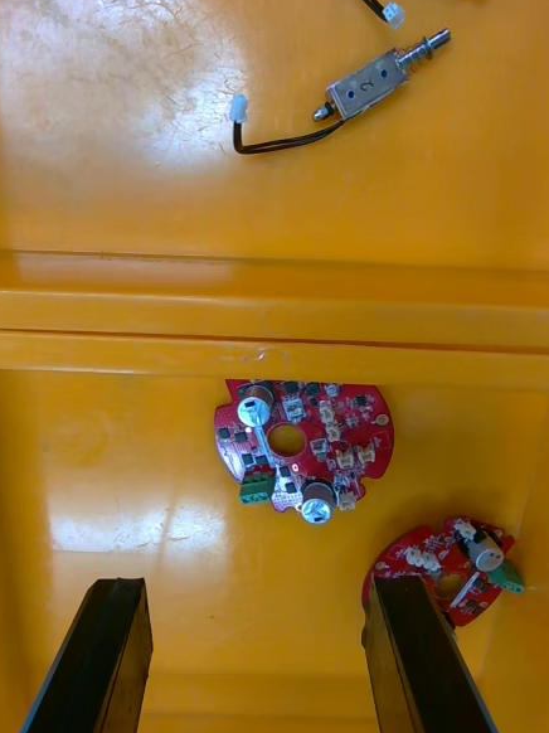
The spot at pixel x=519, y=498 lies at roughly 0.281m from the camera.
The distance of the spot at pixel x=447, y=461 from the spot at pixel x=492, y=549 is about 0.051m.
Going straight from the spot at pixel x=199, y=680 to the spot at pixel x=134, y=573 covers 0.095m.
The distance between the lens and the spot at pixel x=179, y=511 is 0.280m.
In this image, the depth of the spot at pixel x=199, y=680 is roughly 0.325m.
The depth of the spot at pixel x=492, y=549 is 0.265m.
